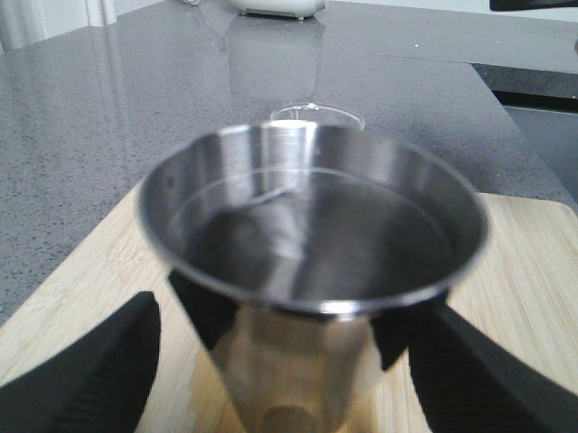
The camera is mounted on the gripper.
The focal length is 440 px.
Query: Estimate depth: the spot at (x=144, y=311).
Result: Approx. 3.9 in.
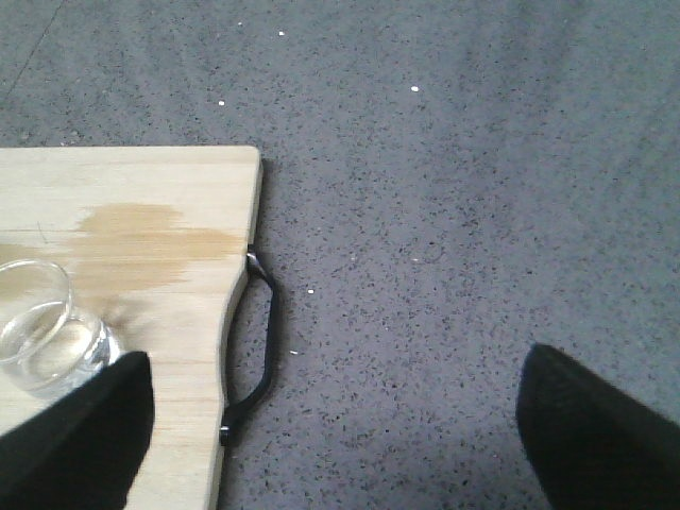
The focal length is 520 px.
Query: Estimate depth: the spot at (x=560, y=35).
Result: Approx. 17.7 in.
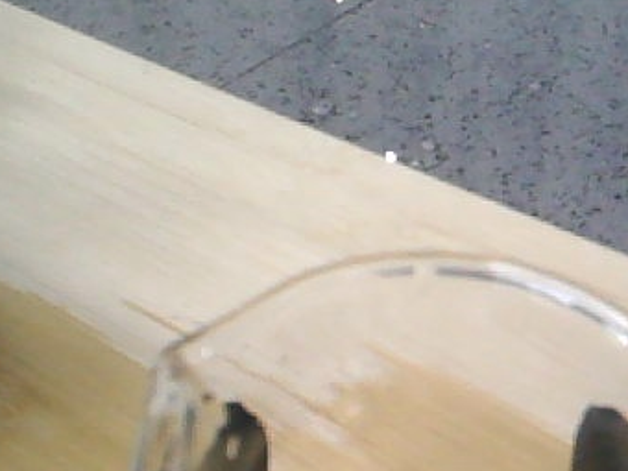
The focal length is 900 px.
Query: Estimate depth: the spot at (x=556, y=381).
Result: Approx. 3.7 in.
